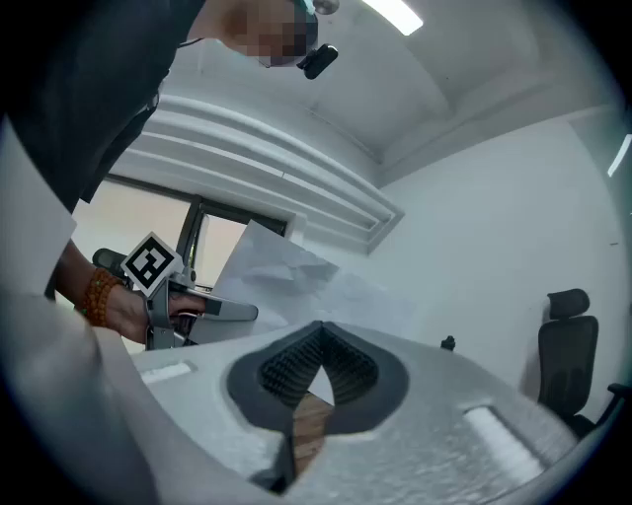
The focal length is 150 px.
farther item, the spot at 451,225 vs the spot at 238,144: the spot at 451,225
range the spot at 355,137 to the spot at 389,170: 28.8 inches
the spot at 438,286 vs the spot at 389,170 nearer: the spot at 438,286
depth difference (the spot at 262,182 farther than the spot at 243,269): 43.3 inches
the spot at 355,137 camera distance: 77.9 inches
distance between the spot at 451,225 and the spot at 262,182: 71.9 inches
